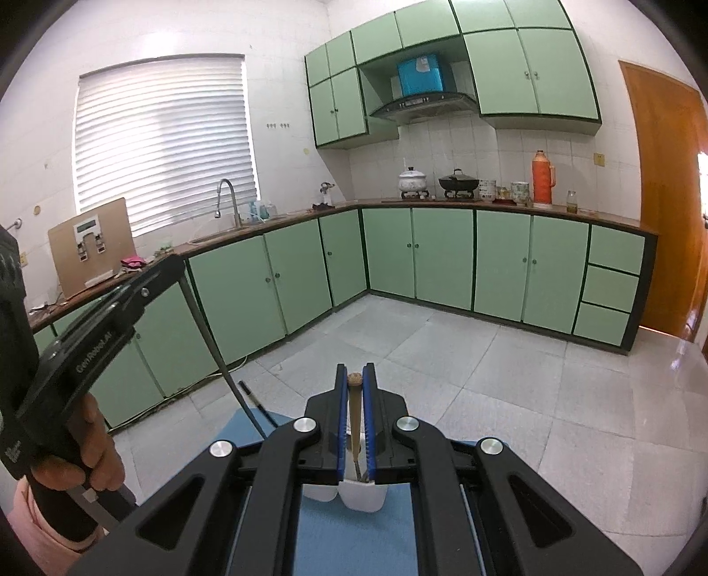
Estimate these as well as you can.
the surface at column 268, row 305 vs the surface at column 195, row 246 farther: The surface at column 268, row 305
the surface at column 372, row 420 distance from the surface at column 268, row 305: 1.66 meters
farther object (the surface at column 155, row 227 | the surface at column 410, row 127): The surface at column 410, row 127
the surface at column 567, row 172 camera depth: 1.32 meters
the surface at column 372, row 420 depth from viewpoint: 0.09 meters
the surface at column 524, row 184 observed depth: 1.28 meters
